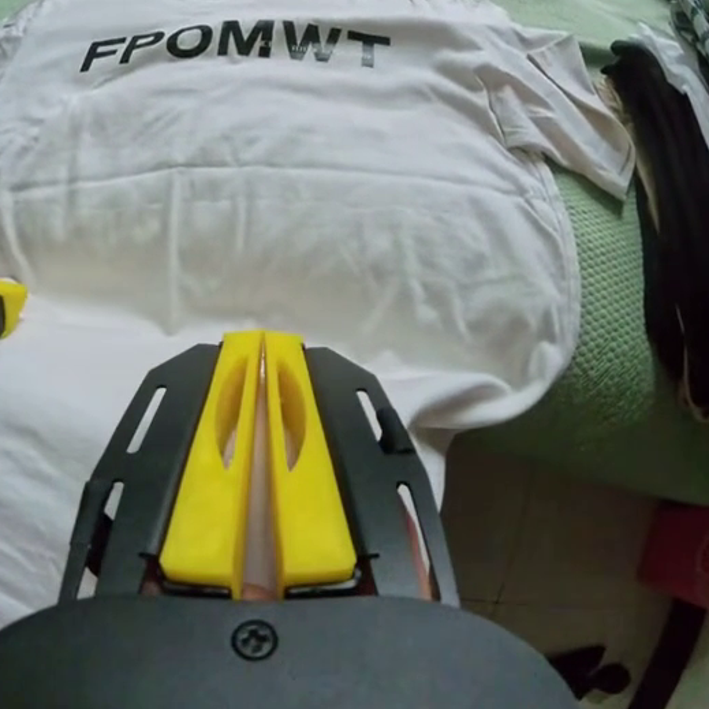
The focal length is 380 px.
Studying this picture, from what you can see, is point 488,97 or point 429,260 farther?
point 488,97

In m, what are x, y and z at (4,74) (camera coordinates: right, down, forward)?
(-0.306, -0.270, 0.191)

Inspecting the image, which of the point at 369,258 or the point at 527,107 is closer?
the point at 369,258

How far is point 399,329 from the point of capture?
0.213 metres

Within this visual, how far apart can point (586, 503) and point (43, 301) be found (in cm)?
87.7

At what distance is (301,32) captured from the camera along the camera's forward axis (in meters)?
0.236

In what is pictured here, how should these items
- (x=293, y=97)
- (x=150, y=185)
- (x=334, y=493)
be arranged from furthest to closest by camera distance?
(x=293, y=97)
(x=150, y=185)
(x=334, y=493)

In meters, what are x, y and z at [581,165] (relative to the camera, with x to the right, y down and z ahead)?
(0.176, -0.134, 0.245)

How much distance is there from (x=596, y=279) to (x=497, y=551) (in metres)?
0.557

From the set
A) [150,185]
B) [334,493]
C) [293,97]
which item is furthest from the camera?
[293,97]

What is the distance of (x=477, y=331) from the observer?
0.215 m

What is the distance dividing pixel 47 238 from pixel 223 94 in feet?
0.520

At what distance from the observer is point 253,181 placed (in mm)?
204

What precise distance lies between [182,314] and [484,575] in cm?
66.6

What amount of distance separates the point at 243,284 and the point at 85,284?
4.30 inches

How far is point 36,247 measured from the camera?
0.630 feet

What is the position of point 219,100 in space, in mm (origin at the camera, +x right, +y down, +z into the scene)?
(-83, -174, 214)

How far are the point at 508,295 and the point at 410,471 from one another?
16.7 cm

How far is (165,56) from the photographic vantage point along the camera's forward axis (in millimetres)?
218

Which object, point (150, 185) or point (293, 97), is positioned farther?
point (293, 97)

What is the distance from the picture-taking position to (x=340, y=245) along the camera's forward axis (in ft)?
0.676

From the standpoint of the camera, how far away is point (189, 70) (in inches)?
8.60

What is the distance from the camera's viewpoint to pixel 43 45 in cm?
20.0
